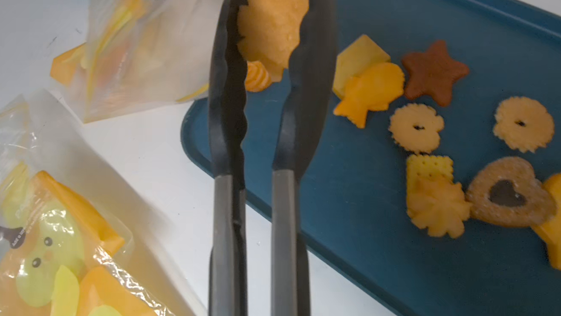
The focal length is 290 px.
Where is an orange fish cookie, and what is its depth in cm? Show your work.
Position in the image: (374, 89)
Endpoints: (341, 115), (399, 68)
Size in pixels = √((399 − 341)² + (115 − 68)²) = 75 px
True size ≈ 6.2 cm
Distance from the camera = focal length × true size / size in pixels = 290 × 6.2 / 75 = 24.0 cm
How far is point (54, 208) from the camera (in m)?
0.23
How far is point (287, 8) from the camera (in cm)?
12.1
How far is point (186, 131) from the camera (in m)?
0.28
